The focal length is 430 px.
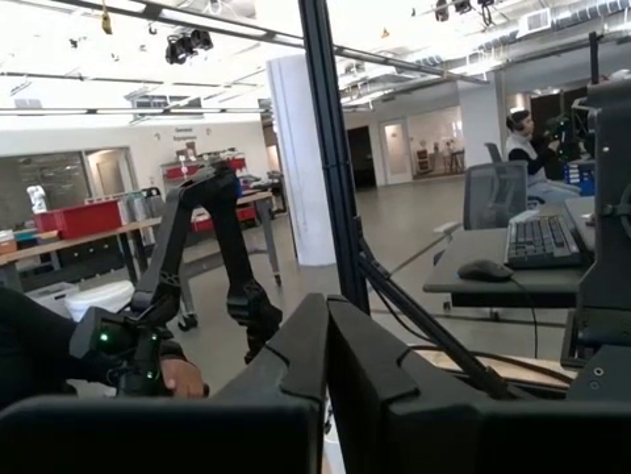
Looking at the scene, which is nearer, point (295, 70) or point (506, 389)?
point (506, 389)

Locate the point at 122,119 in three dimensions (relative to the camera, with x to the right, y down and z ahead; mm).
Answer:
(-2489, -1522, 5336)

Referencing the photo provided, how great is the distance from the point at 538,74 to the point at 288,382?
5.783m

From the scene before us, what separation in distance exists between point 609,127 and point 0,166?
551.1 centimetres

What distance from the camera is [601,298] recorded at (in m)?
0.352

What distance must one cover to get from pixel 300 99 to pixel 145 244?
6.793 ft

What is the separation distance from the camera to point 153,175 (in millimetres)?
5549

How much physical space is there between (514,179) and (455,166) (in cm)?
213.1

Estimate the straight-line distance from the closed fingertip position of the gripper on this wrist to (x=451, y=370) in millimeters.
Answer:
672

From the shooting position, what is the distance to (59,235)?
9.043 ft

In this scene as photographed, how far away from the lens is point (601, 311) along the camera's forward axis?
1.141 feet

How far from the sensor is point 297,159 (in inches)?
173.80

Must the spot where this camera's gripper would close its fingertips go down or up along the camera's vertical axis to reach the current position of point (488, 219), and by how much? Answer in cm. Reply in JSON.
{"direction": "up", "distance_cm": 15.3}

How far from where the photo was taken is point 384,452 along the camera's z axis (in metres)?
0.062

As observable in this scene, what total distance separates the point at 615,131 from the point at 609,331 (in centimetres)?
17.5

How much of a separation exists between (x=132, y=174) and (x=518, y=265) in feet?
17.312

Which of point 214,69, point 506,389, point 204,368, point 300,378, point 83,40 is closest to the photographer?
point 300,378

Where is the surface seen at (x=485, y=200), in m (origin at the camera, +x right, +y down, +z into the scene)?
(1.284, -0.275, 3.329)

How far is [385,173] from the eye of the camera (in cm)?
544.0

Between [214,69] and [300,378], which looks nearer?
[300,378]

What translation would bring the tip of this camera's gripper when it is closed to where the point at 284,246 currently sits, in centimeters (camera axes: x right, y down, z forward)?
(-39.6, 10.3, 521.5)

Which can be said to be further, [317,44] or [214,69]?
[214,69]

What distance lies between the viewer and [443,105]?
5.274m

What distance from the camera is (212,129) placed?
5683 millimetres

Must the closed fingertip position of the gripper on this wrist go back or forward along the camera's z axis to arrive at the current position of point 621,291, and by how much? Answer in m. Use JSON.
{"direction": "forward", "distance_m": 0.237}

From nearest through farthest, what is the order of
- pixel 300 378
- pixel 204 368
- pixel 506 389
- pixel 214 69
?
pixel 300 378 < pixel 506 389 < pixel 204 368 < pixel 214 69

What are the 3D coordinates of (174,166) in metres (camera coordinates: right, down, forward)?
(-1.856, -0.924, 5.478)
